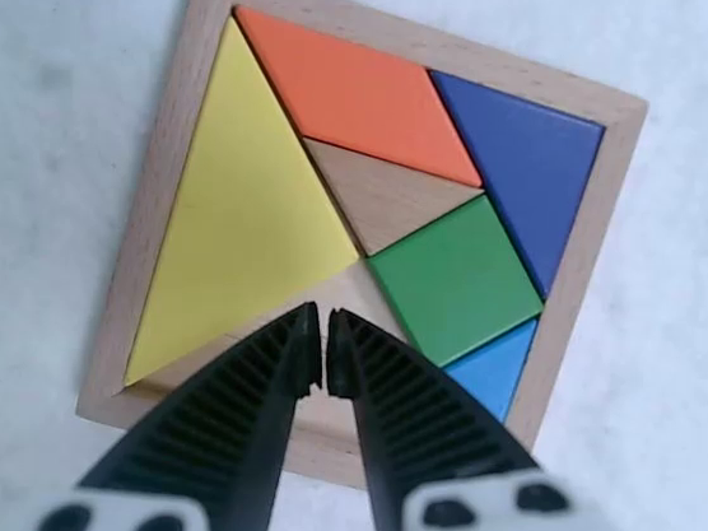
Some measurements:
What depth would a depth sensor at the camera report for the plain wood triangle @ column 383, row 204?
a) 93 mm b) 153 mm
b
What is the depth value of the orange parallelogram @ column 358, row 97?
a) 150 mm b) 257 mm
a
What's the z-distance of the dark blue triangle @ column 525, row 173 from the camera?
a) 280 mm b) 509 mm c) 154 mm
c
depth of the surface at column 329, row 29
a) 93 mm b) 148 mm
b
